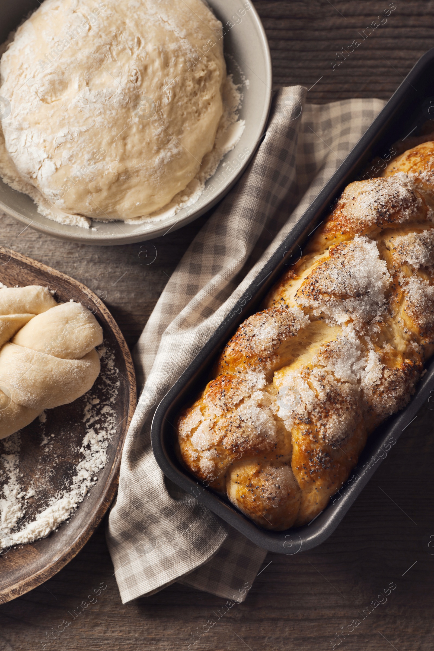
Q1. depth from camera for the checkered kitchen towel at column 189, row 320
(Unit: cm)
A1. approx. 34.2 cm

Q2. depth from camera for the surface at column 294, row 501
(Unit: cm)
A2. approx. 27.6 cm

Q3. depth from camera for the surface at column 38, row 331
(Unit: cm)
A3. approx. 32.3 cm

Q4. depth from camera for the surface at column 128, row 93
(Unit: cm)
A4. approx. 30.1 cm

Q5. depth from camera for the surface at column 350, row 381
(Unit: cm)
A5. approx. 28.0 cm

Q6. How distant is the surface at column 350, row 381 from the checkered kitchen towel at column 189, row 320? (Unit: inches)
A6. approx. 4.4 in

